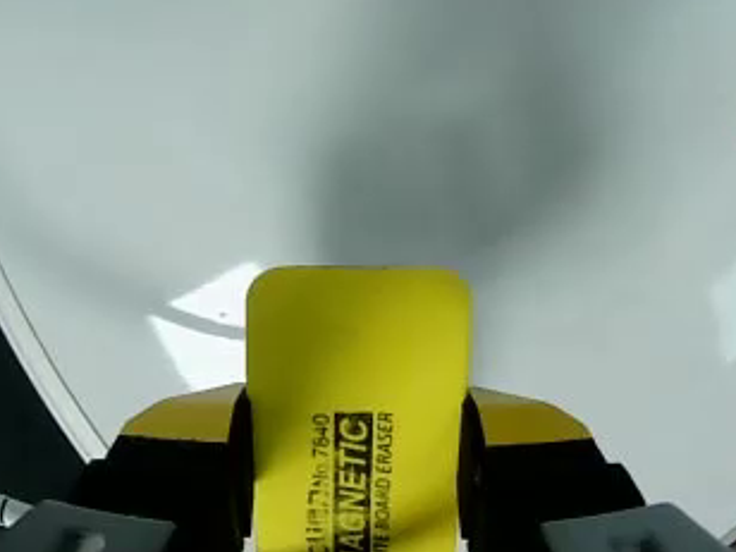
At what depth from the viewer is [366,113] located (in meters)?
0.167

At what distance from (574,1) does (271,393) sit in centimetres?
17.0

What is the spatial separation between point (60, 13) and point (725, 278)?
0.307 m

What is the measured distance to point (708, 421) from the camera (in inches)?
8.22

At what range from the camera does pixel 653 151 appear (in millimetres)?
175

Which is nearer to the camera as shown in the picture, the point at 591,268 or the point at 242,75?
the point at 242,75

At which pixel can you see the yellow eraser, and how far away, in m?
(357,407), 0.106 m

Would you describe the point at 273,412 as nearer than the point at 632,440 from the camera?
Yes

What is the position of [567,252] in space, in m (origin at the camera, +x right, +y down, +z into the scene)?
(0.076, -0.007, 0.182)

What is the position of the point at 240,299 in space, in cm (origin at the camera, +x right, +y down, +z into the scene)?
(-4.6, 1.0, 18.1)

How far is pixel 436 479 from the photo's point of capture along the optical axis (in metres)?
0.106

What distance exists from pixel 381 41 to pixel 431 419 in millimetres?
125

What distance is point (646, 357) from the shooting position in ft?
0.643

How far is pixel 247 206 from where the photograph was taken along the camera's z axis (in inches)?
6.80

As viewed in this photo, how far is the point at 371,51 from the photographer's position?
161 mm

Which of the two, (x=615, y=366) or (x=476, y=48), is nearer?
(x=476, y=48)

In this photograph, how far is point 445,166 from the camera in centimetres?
17.2

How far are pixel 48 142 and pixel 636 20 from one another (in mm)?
240
